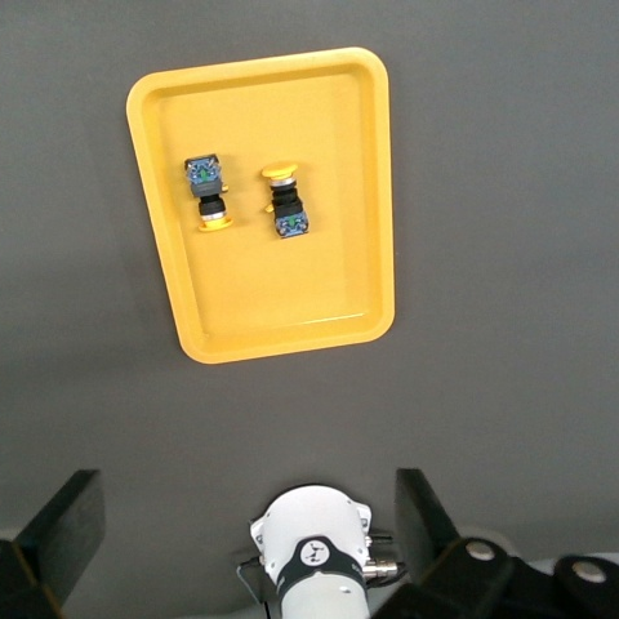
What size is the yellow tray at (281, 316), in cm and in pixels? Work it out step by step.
Physical size ≈ 33.2 cm
Edge pixels: (252, 60), (292, 352)
Size in pixels = √((292 − 252)² + (352 − 60)²) = 295 px
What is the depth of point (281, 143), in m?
0.545
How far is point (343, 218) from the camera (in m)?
0.585
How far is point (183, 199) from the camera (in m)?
0.562
